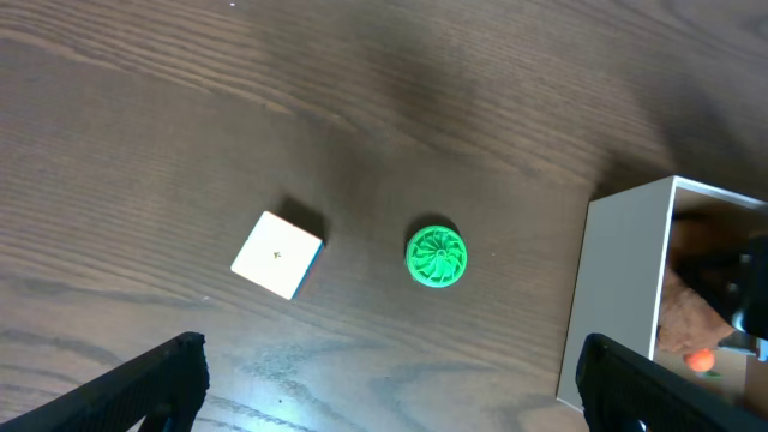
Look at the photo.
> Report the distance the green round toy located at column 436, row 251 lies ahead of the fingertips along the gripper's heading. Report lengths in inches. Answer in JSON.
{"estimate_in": 8.3}
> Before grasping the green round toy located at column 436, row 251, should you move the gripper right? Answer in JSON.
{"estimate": true}
